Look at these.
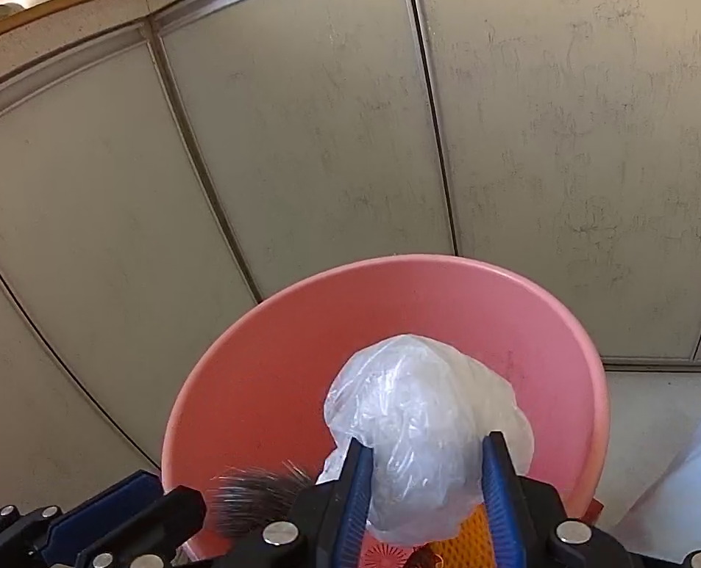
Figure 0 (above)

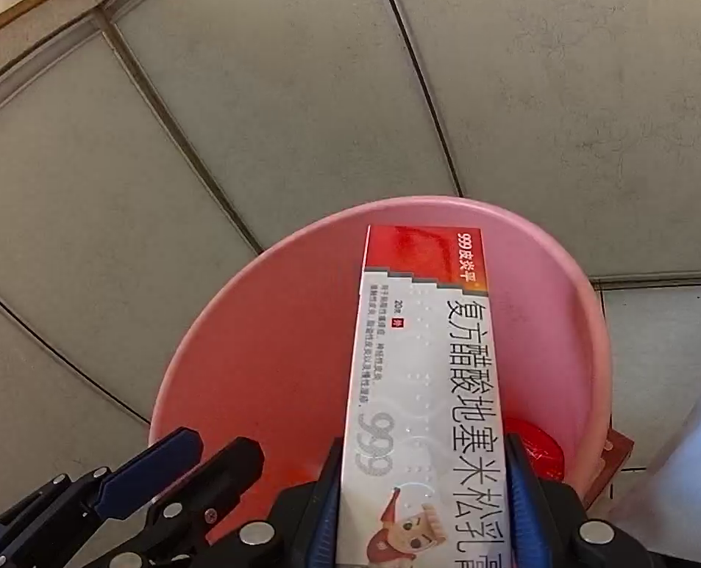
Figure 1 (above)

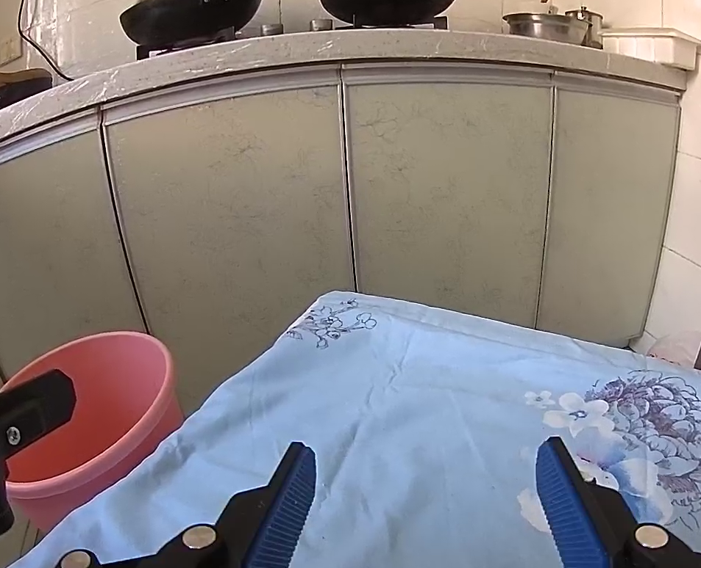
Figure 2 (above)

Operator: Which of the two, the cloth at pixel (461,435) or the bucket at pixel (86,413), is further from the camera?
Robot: the bucket
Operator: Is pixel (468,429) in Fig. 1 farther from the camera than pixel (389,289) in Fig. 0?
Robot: no
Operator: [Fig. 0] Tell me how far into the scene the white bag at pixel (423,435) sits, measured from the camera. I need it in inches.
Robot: 3.9in
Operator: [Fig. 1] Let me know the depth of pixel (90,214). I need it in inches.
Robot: 20.0in
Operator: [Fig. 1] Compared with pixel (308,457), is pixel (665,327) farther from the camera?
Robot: yes
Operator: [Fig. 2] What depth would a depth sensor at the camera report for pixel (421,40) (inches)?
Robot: 25.6in
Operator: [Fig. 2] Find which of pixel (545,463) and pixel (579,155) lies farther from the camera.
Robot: pixel (579,155)
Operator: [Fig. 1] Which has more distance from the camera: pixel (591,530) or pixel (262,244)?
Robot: pixel (262,244)
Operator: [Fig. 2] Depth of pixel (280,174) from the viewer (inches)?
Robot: 28.1in
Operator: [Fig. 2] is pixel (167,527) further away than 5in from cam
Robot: yes
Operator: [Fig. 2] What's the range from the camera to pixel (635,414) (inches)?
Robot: 10.6in
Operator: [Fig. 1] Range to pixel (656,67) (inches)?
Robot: 14.8in
